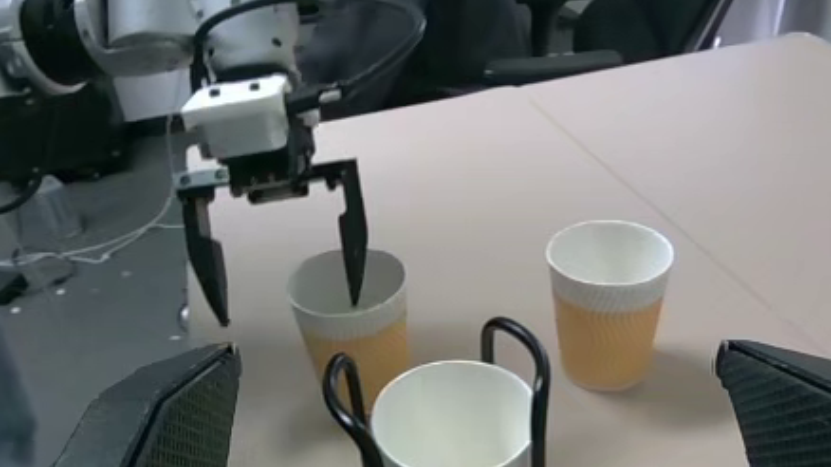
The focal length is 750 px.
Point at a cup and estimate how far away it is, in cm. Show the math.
Position in the image: (609, 268)
Edge pixels: (610, 223), (610, 390)
Size in the image = 390 - 223 = 167 px
Physical size ~ 10.1 cm
Depth = focal length * physical size / size in the image = 750 * 10.1 / 167 = 45.4 cm
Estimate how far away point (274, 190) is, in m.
0.431
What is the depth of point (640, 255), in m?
0.449
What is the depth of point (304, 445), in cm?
44.7
